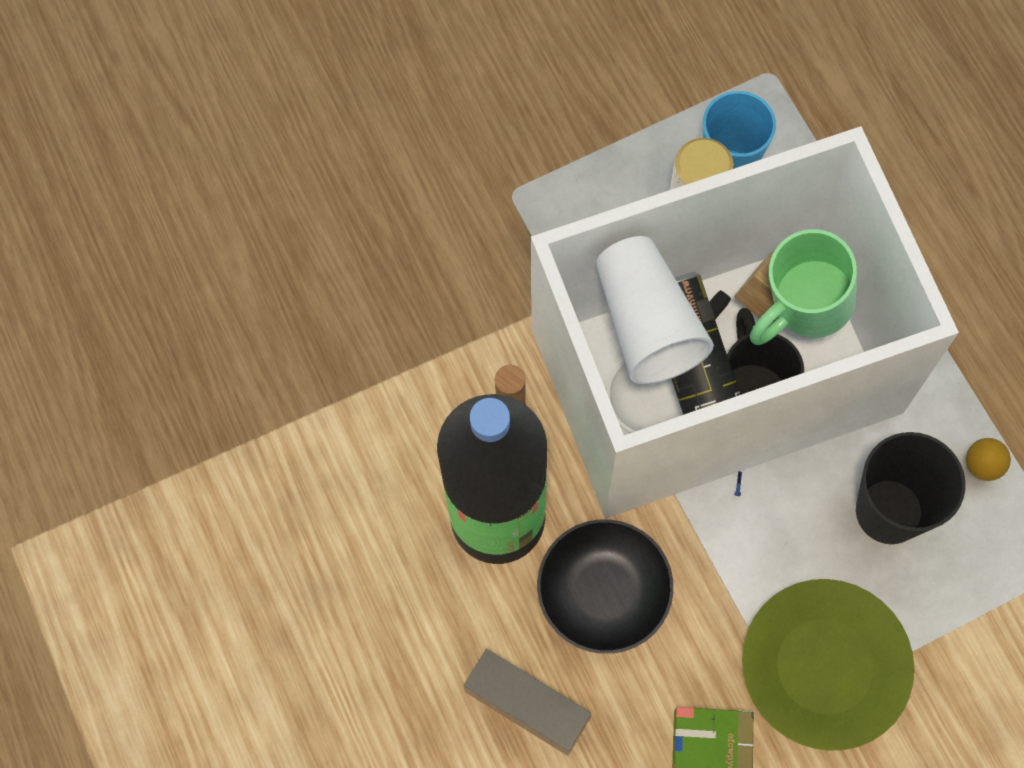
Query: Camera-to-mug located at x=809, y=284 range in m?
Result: Roughly 1.5 m from the viewpoint.
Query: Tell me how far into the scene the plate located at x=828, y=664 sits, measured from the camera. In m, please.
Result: Roughly 1.5 m from the viewpoint.
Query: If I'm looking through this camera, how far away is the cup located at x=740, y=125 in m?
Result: I'd estimate 1.6 m.
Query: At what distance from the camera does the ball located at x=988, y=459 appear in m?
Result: Depth: 1.5 m.
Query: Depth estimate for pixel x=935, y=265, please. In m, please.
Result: I'd estimate 2.6 m.
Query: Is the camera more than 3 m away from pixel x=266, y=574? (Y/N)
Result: N
